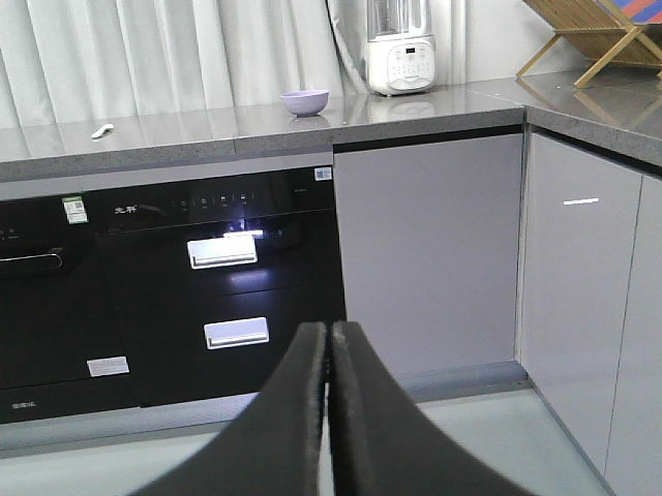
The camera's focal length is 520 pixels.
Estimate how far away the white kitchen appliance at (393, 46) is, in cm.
154.4
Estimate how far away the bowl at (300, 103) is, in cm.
142.4
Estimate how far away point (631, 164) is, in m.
0.884
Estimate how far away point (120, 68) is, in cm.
174.1
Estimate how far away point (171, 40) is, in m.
1.707
